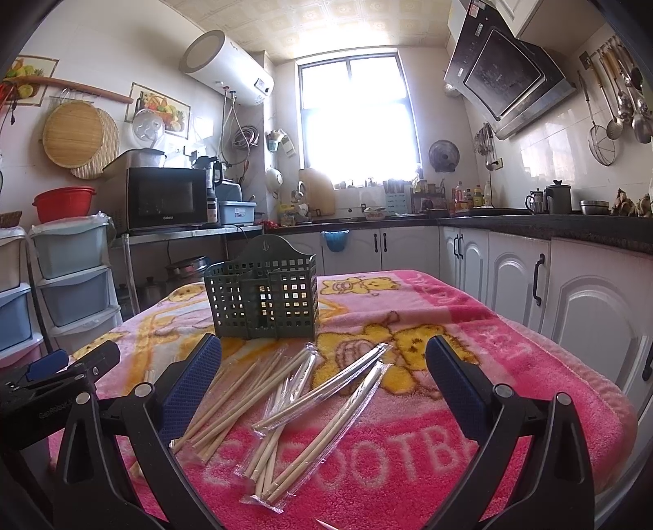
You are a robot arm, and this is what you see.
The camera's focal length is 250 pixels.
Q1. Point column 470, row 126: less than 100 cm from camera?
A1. No

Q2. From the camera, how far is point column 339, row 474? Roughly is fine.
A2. Approx. 13 cm

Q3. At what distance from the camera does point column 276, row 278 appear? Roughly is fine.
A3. Approx. 36 cm

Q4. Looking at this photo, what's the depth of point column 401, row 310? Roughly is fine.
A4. Approx. 41 cm

